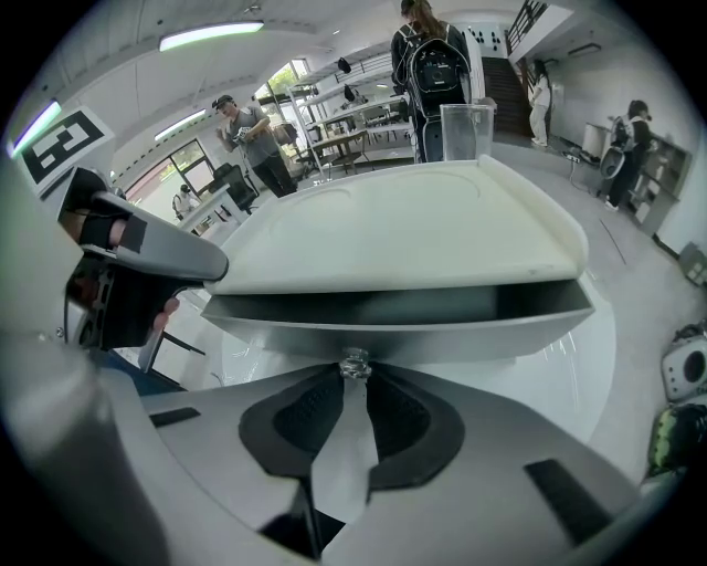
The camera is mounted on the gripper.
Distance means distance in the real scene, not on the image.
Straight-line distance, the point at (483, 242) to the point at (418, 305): 4.8 cm.
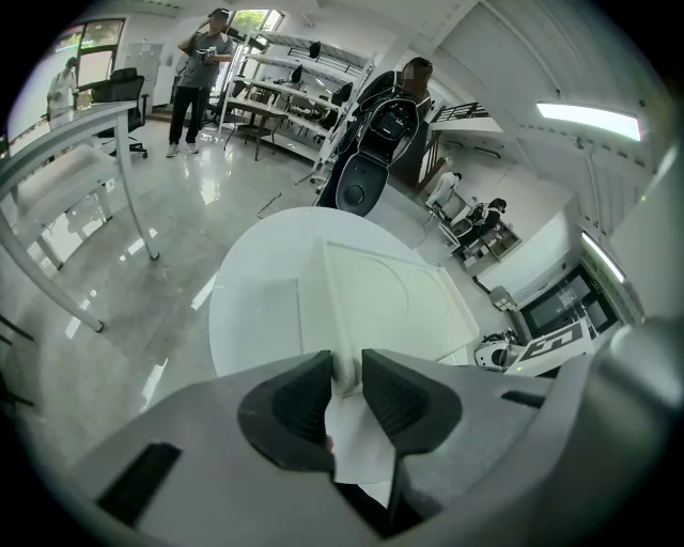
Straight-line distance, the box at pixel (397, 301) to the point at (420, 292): 5.6 cm.
